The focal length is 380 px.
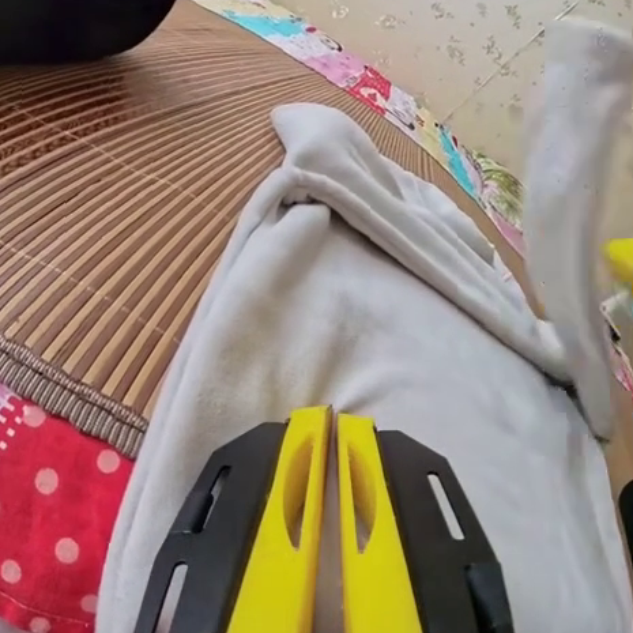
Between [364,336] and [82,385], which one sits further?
[364,336]

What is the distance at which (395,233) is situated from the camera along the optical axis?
1.166ft

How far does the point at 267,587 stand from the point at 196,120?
41.1cm

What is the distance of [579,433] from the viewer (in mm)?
436

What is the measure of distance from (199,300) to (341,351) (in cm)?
9.0

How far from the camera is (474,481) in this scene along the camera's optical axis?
240 mm

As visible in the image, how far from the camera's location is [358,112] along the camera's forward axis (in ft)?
2.70

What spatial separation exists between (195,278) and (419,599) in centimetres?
19.6

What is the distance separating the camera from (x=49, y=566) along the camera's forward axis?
9.9 cm

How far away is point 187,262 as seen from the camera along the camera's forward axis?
22.1 cm

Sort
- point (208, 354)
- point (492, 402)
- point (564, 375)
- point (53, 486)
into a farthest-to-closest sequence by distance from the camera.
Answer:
point (564, 375)
point (492, 402)
point (208, 354)
point (53, 486)

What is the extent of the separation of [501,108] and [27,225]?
2.00 m

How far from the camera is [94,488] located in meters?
0.12

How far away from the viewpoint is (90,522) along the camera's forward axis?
0.11 m

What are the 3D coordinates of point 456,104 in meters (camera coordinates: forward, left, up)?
(1.664, -0.626, 1.038)

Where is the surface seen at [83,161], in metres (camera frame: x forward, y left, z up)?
(0.235, 0.156, 0.115)

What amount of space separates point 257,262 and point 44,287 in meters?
0.12

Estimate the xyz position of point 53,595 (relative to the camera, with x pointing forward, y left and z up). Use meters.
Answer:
(0.096, 0.101, -0.094)

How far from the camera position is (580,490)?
35.1 cm

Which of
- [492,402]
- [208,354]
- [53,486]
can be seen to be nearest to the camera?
[53,486]

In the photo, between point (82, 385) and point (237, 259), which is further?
point (237, 259)

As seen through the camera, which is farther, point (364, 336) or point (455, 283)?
point (455, 283)

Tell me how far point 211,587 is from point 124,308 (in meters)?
0.15
